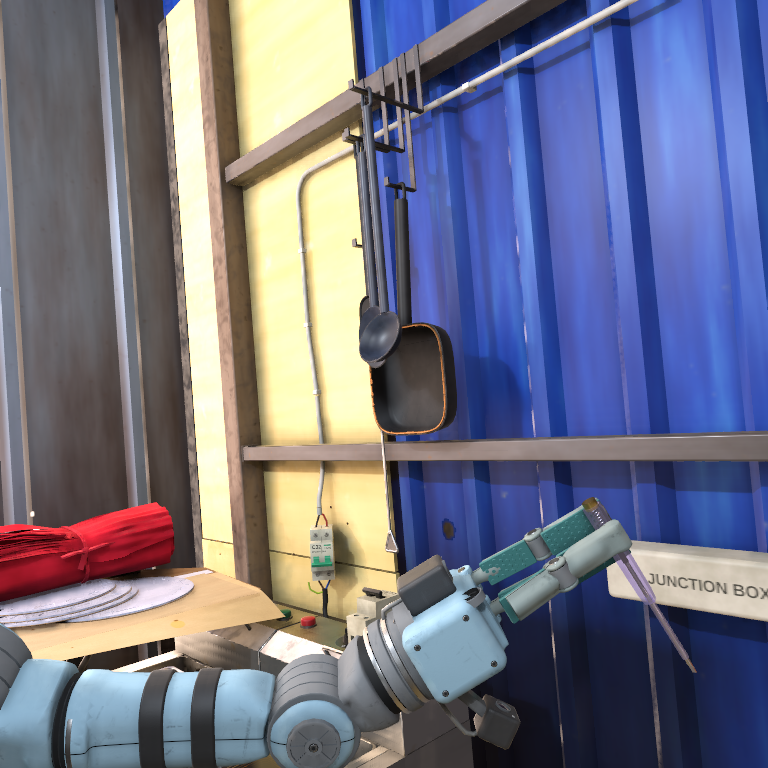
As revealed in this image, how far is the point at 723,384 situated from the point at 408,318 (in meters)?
0.380

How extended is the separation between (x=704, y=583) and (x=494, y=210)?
52.0cm

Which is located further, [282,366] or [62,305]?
[62,305]

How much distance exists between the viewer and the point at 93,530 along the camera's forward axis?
3.786 feet

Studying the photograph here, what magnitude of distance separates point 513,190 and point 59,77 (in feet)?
3.596

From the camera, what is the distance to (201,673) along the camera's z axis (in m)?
0.461

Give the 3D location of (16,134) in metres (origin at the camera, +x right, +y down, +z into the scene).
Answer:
(-0.741, -0.503, 1.354)

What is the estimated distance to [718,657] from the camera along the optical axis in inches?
27.84

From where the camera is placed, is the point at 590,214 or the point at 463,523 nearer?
the point at 590,214

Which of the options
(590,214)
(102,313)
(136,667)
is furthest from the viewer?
(102,313)

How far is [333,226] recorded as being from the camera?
1.116 metres

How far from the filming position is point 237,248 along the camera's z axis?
1296mm

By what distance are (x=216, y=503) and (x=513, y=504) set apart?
0.767 metres

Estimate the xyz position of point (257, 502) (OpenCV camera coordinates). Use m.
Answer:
(-0.241, 0.226, 1.279)

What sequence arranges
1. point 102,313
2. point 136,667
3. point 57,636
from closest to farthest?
point 57,636, point 136,667, point 102,313

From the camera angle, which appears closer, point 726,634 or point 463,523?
point 726,634

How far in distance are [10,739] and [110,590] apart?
68.4 centimetres

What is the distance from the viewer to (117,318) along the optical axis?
57.44 inches

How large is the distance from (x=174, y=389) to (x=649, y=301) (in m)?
1.113

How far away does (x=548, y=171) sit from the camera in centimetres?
83.8

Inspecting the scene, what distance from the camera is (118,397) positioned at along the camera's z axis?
1449 millimetres

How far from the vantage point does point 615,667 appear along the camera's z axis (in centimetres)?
79.4

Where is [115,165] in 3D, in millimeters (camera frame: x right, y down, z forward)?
(-588, -478, 1470)
